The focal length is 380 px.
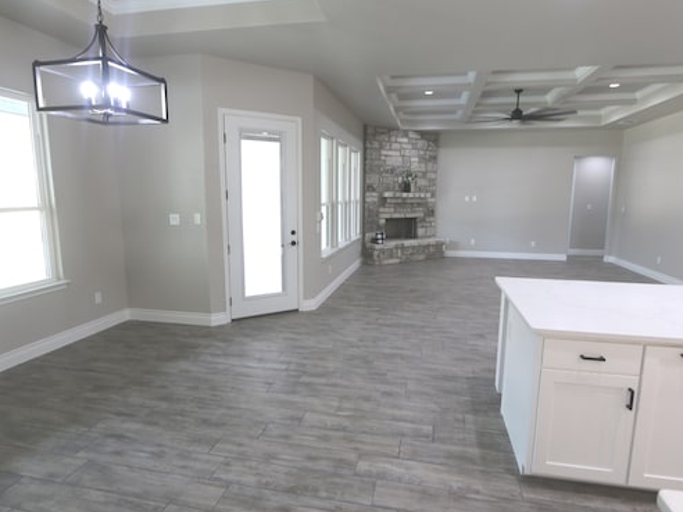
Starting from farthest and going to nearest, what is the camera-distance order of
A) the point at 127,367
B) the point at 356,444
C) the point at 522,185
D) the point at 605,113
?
the point at 522,185
the point at 605,113
the point at 127,367
the point at 356,444

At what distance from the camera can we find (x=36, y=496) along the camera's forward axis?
6.43 ft

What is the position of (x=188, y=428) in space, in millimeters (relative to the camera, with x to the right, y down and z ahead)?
(-958, 1079, 2471)

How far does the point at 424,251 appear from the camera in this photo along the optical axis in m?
8.32

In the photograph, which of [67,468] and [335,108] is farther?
[335,108]

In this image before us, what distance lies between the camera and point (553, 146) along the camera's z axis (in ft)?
26.1

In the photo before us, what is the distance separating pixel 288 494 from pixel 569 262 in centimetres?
789

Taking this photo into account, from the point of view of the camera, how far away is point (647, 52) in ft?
11.3

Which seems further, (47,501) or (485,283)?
(485,283)

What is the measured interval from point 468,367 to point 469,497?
4.78ft

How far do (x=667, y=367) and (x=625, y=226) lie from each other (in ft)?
23.5

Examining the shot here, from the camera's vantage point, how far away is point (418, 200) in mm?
8479

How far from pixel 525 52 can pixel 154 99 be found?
365cm

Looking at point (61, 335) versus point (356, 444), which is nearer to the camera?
point (356, 444)

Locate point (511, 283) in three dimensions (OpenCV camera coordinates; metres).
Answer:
(1.16, 0.19, 2.58)

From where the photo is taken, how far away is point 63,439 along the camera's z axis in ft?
7.83

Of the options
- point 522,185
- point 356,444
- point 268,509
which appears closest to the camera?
point 268,509

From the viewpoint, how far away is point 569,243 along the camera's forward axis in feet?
29.3

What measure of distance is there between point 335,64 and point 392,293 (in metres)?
3.10

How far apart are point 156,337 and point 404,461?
286 cm

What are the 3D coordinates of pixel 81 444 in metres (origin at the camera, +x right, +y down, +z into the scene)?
(-1.52, 1.11, 2.33)

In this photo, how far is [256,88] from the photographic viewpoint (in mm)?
4122

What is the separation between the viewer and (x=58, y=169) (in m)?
3.61
